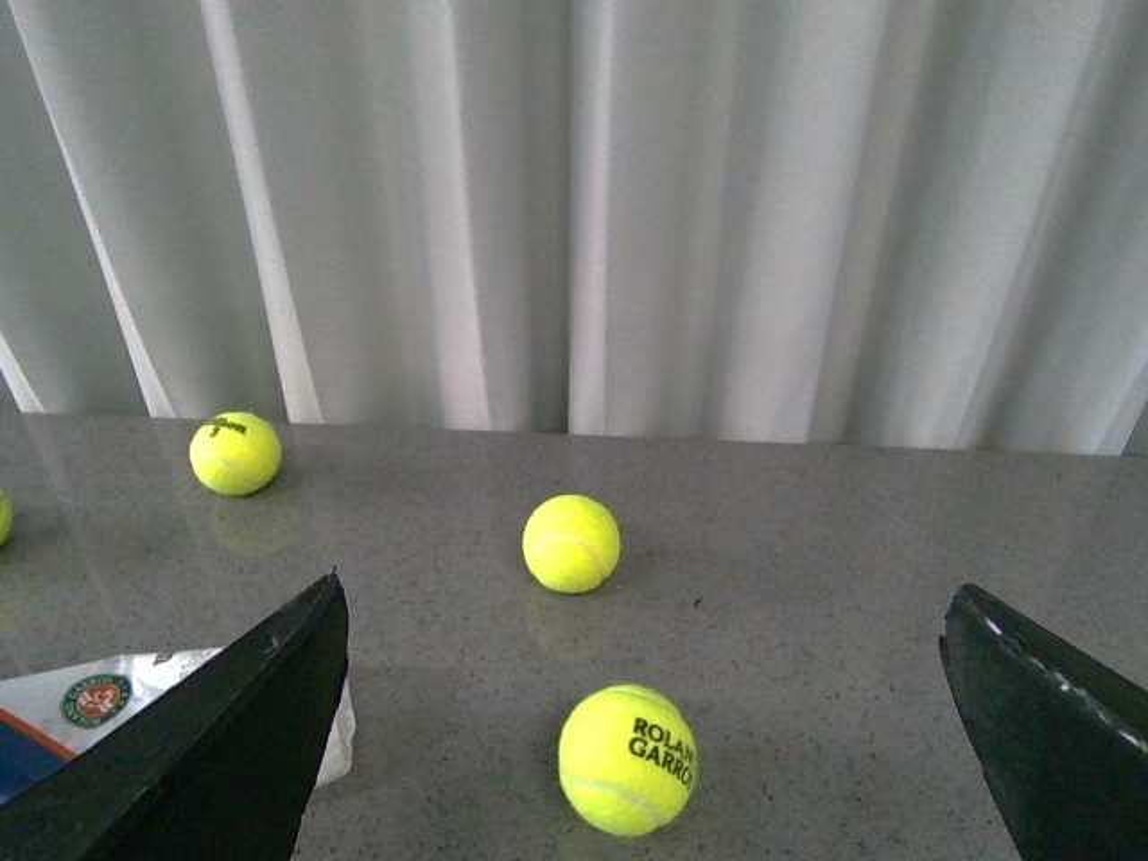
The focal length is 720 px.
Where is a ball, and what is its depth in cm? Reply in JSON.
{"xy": [628, 752], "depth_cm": 32.3}
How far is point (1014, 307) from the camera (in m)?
0.625
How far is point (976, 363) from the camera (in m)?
0.644
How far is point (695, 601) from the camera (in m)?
0.498
